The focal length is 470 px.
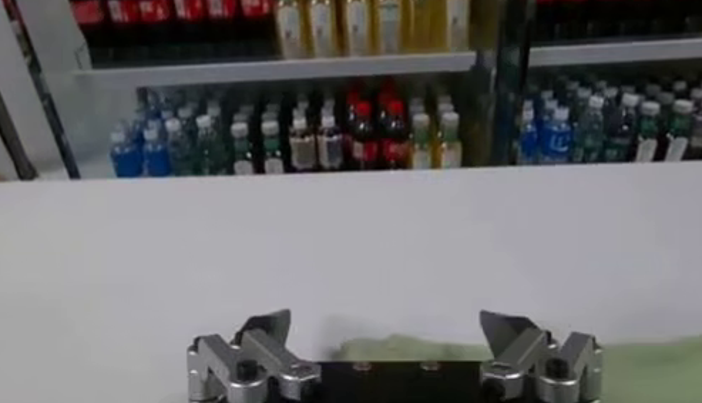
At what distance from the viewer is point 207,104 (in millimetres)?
1247

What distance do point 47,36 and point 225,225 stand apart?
1.083 m

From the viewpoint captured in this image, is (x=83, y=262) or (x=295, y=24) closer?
(x=83, y=262)

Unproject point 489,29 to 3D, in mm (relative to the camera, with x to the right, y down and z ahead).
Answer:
(284, -353, 959)

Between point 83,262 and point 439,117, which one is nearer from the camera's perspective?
point 83,262

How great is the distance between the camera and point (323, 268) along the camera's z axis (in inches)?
11.77

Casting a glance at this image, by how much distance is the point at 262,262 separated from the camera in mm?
307

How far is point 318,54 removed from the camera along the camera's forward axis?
1.040 m

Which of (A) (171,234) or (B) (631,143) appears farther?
(B) (631,143)

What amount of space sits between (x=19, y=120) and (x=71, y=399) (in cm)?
191.5

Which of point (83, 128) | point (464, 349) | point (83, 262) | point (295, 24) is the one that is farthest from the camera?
point (83, 128)

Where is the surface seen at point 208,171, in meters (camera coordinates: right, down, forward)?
(-0.348, -0.073, 1.155)

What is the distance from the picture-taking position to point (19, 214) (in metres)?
0.369

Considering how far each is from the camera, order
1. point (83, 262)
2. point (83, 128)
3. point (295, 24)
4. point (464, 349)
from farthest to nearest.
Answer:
point (83, 128), point (295, 24), point (83, 262), point (464, 349)

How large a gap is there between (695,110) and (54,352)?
53.29 inches

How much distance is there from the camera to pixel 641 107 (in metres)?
1.108

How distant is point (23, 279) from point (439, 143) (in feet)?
3.141

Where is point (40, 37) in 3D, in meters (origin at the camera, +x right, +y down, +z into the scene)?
(-0.738, -0.389, 1.120)

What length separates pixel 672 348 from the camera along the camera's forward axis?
236mm

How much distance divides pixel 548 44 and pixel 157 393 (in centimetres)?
104.4

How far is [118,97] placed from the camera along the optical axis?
1.259 meters

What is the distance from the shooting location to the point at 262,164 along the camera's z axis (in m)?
1.174

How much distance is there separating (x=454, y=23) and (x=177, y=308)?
920 mm
